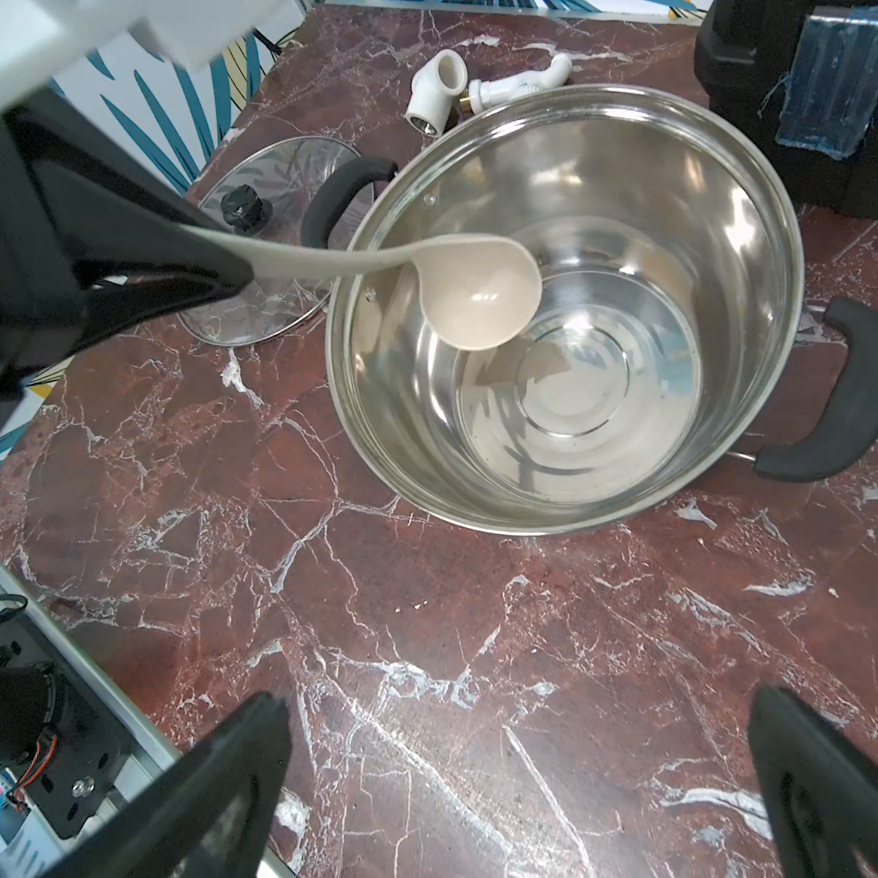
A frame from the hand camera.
Is the spoon @ <483, 301> on the gripper's right or left side?
Answer: Left
How far must the end effector move forward until its tips are level with the spoon @ <483, 301>?
Answer: 0.292 m
